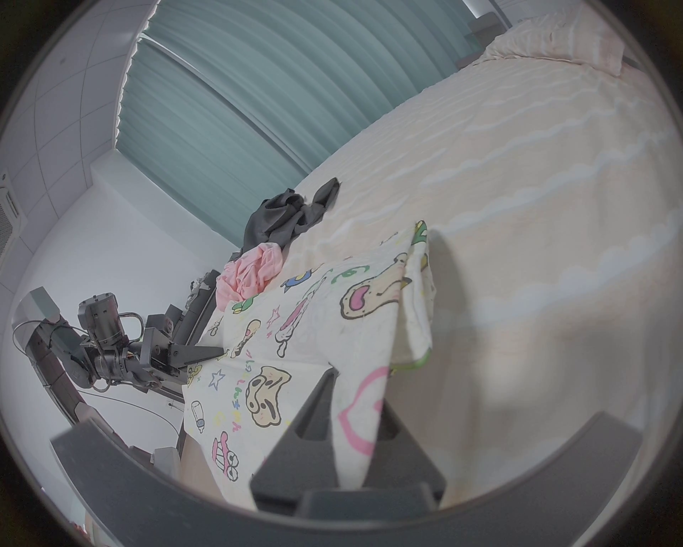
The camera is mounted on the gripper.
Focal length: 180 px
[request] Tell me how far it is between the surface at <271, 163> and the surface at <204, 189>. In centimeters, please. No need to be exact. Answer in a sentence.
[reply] It comes to 95cm.
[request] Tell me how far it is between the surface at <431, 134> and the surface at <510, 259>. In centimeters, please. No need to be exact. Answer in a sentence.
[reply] It comes to 29cm.
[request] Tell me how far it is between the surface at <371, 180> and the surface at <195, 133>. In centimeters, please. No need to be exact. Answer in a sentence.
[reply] It comes to 202cm.
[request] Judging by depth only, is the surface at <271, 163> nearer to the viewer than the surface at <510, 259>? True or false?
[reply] false
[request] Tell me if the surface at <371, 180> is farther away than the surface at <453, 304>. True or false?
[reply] true
